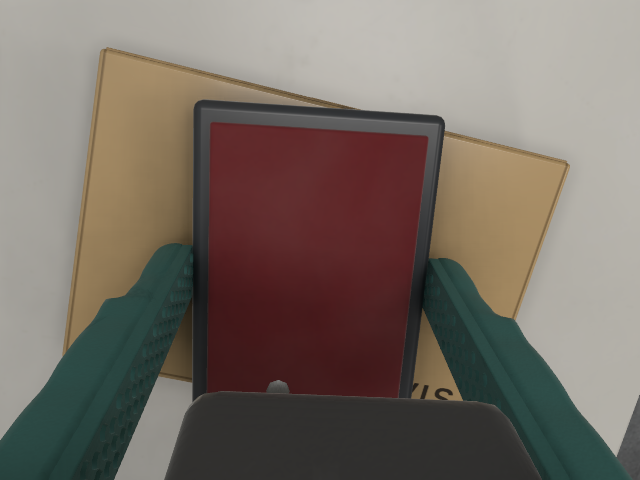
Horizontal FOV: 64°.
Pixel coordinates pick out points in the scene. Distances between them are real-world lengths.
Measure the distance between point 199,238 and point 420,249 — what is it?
2.70 inches

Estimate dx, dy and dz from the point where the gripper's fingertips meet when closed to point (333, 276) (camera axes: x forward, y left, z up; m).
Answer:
(-0.009, -0.007, 0.000)

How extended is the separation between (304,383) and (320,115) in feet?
0.282

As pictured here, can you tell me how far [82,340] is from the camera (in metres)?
0.109

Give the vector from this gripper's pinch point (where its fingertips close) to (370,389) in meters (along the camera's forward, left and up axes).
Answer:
(0.002, -0.020, -0.038)

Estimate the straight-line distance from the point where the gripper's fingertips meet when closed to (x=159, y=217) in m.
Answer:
0.055

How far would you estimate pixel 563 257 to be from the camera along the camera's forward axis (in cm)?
22.6

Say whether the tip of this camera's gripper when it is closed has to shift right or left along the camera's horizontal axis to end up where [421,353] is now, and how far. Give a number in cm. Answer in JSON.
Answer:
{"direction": "right", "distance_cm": 4.1}

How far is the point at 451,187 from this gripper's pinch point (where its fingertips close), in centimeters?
5.7

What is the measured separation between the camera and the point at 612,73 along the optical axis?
207 millimetres

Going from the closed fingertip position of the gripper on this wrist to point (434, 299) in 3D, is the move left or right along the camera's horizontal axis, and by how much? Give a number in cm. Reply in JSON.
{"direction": "right", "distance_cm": 3.8}

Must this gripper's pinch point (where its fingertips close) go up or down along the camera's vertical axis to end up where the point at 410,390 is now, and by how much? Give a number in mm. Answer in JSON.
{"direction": "down", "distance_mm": 40}

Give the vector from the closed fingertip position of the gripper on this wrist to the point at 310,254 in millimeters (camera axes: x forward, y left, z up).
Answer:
(-11, 0, 7)

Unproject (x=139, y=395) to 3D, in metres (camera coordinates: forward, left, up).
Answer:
(0.111, 0.039, -0.034)

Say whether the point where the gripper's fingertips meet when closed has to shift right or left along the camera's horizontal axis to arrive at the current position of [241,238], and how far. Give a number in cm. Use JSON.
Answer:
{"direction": "left", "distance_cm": 2.1}

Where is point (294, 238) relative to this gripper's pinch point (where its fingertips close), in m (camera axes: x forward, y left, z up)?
(-0.012, 0.005, 0.012)

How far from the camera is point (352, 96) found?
0.205 m

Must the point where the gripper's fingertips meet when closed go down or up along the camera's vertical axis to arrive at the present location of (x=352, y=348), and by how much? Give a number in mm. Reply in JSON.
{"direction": "down", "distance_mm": 24}

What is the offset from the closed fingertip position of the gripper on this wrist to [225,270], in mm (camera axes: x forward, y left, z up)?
(-11, 26, 2)

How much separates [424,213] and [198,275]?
73mm
